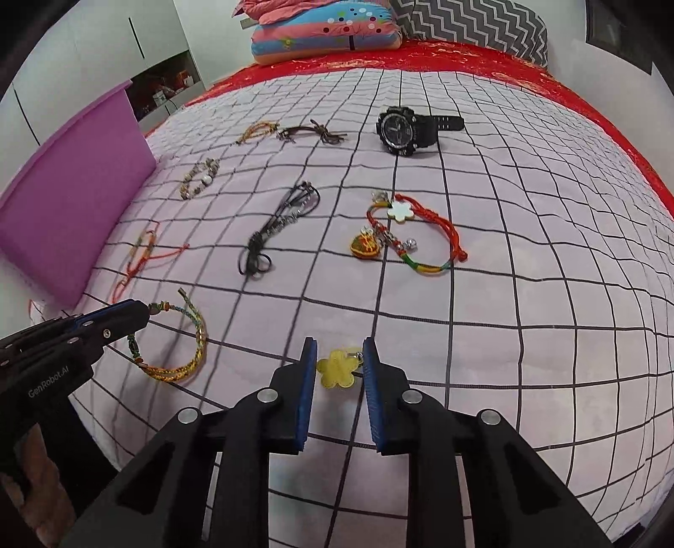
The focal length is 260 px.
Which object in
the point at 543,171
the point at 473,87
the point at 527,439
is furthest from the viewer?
the point at 473,87

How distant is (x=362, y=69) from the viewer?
493 mm

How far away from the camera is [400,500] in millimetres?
96

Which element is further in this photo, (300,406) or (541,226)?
(541,226)

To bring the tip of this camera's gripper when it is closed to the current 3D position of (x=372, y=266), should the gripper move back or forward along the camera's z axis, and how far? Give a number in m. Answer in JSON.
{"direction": "forward", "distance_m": 0.043}

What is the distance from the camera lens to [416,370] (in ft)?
0.440

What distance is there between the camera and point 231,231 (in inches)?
8.40

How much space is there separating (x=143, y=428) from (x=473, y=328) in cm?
23.9

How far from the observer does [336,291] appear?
0.166 meters

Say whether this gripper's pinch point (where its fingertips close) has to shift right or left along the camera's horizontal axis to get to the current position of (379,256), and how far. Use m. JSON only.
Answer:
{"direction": "right", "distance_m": 0.027}

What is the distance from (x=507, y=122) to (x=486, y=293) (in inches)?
13.60

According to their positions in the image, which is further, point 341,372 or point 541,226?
point 541,226

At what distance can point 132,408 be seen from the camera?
0.137 m

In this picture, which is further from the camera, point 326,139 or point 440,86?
point 440,86

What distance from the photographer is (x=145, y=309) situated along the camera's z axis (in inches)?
5.32

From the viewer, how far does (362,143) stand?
10.45 inches

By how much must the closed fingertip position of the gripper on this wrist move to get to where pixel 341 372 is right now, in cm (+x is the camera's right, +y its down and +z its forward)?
(0.0, 0.9, 0.5)

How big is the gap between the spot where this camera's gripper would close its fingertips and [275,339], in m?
0.047

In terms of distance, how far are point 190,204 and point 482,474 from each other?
0.331 m

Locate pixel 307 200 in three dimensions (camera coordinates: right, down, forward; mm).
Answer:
(-27, -76, 218)

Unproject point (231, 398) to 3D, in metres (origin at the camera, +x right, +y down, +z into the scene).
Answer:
(-0.064, 0.067, 0.137)

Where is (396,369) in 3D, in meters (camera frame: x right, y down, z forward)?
(0.022, 0.032, 0.095)

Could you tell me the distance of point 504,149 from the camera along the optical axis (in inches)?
9.22

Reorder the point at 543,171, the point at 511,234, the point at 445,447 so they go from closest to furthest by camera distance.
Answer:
the point at 445,447, the point at 511,234, the point at 543,171

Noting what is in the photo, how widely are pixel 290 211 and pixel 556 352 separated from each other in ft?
0.760

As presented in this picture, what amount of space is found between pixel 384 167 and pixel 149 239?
0.268 meters

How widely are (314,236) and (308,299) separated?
0.175 ft
